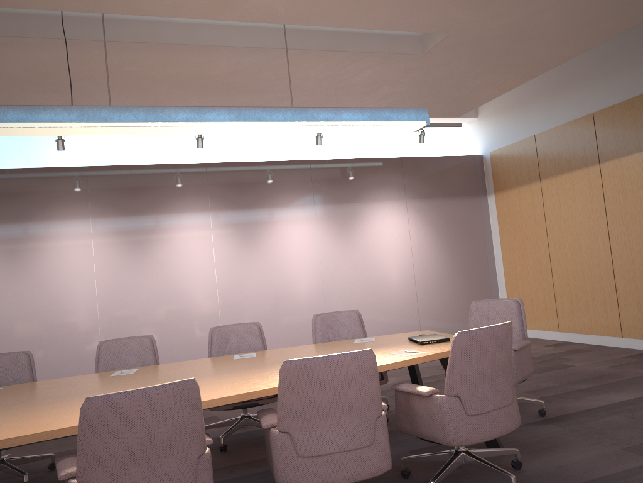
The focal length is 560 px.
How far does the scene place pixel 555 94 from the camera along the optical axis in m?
7.83

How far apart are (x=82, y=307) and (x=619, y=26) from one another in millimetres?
6618

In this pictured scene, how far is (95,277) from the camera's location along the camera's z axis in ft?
23.7

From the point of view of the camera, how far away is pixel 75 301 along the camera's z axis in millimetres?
7124

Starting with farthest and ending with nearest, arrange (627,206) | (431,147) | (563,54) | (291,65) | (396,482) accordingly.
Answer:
1. (431,147)
2. (627,206)
3. (563,54)
4. (291,65)
5. (396,482)

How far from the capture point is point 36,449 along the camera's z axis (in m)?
5.09

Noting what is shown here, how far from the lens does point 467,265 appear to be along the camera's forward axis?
917 centimetres

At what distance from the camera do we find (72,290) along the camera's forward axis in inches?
280

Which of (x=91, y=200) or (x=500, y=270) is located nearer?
(x=91, y=200)

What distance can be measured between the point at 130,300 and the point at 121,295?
0.44ft

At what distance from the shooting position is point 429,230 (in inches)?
353

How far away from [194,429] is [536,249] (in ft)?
23.3

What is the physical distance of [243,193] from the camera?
800 cm

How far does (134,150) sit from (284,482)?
6.22 m

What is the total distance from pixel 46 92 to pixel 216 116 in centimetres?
192

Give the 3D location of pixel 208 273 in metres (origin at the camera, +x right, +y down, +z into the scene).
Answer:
(-1.56, 0.44, 7.73)

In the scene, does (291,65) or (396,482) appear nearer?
(396,482)

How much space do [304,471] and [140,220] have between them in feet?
18.2

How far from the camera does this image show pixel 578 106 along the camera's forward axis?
7.45 metres

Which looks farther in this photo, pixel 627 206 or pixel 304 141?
pixel 304 141

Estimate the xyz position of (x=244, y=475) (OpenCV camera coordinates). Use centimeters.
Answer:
(-54, 162, 388)

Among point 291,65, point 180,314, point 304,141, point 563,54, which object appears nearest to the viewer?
point 291,65

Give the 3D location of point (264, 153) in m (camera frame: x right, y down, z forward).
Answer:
(-0.87, -1.35, 8.49)
